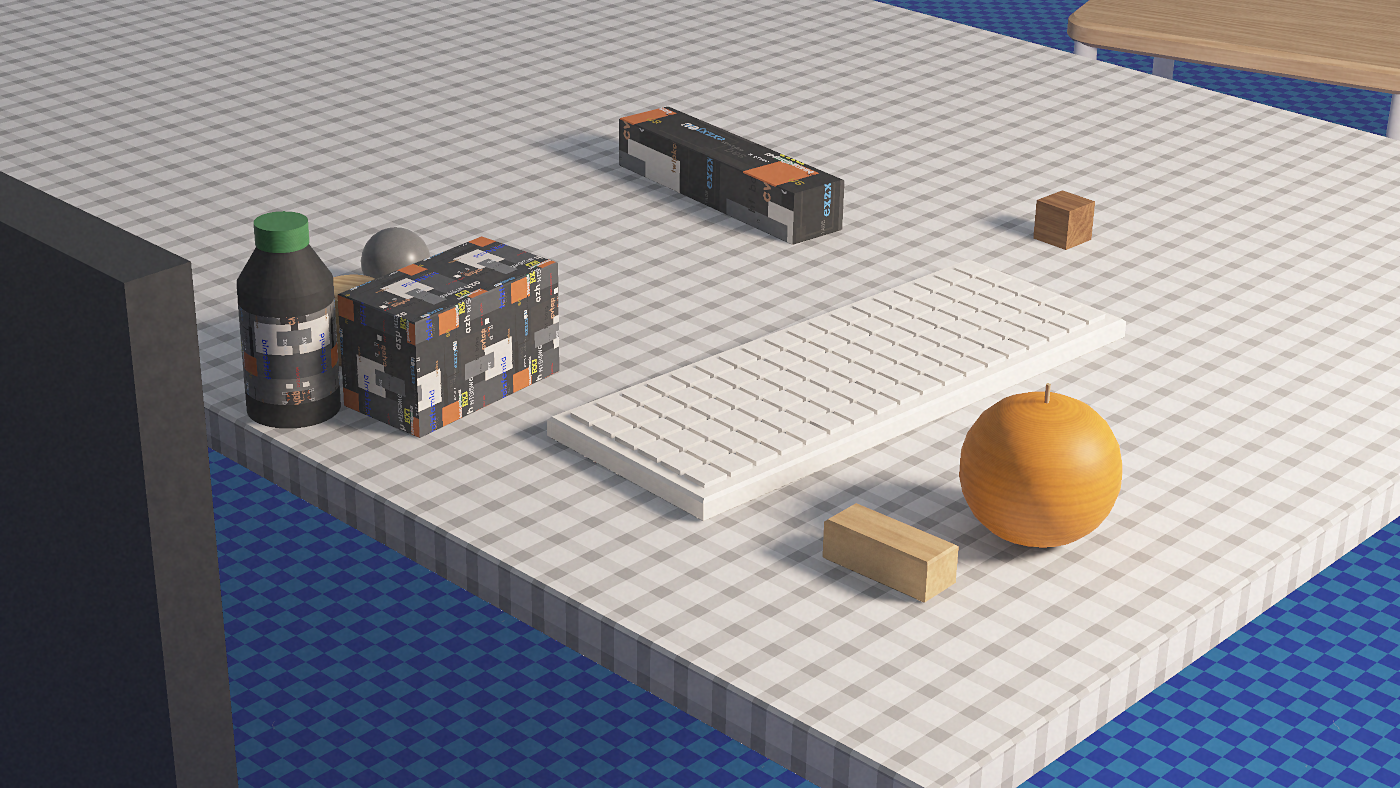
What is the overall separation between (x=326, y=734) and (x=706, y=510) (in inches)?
41.38

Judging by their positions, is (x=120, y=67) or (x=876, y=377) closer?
(x=876, y=377)

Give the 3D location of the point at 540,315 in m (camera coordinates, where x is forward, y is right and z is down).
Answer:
(1.316, -0.094, -0.046)

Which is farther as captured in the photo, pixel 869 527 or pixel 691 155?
pixel 691 155

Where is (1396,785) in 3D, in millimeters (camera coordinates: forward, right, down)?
(2087, 648, 364)

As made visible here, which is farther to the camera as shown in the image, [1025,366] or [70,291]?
[1025,366]

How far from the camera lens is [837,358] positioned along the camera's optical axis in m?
1.329

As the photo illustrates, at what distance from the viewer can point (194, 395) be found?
1.932 feet

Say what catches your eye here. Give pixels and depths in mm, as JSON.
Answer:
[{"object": "box", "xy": [449, 335], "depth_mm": 1258}]

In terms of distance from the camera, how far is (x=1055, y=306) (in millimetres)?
1403

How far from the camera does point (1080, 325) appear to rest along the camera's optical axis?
1379 millimetres

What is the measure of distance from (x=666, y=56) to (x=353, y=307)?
0.708 metres

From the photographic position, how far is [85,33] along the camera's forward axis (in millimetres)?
1939

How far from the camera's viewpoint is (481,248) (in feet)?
4.365

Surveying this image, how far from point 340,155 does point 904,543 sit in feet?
2.347

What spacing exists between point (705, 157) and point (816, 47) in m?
0.393

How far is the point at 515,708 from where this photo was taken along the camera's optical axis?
2.177 meters

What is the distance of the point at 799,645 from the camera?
3.532 feet
